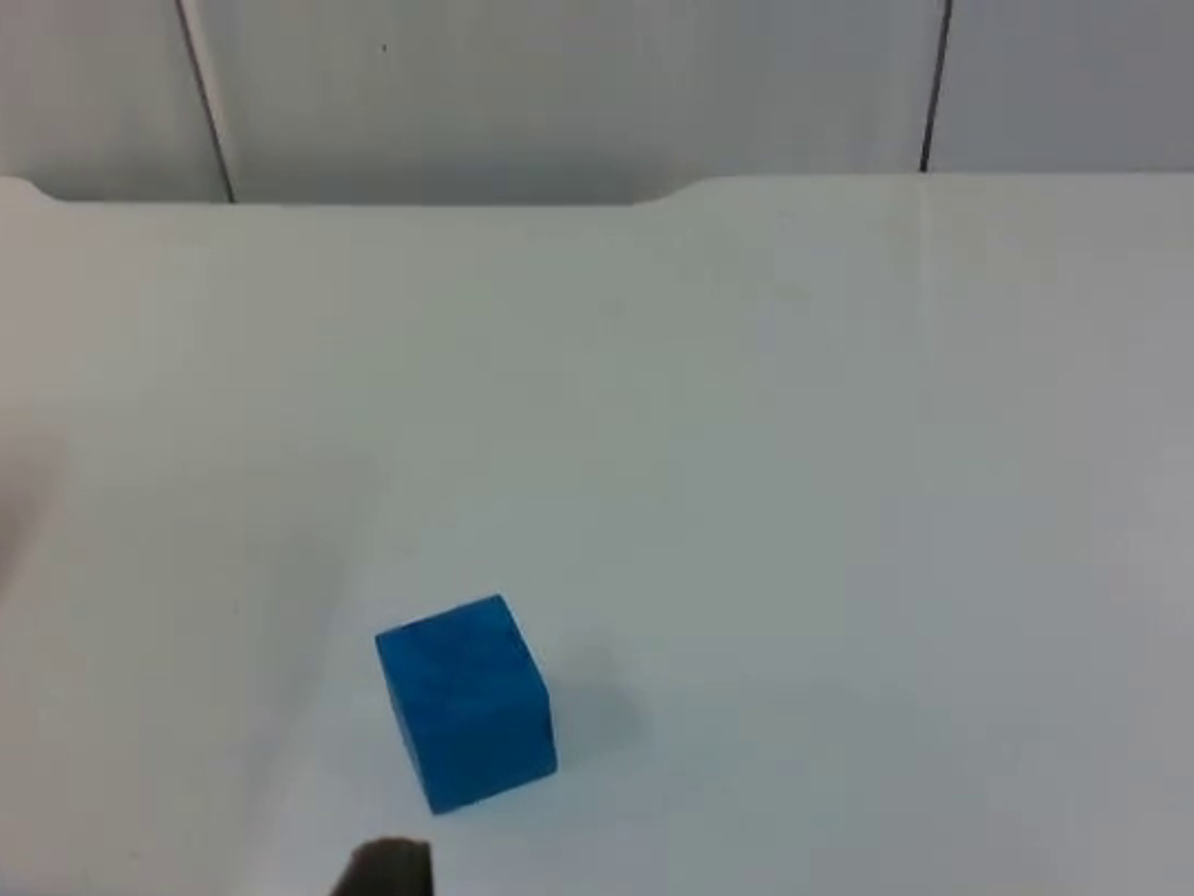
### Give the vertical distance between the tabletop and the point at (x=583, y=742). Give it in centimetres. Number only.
0.0

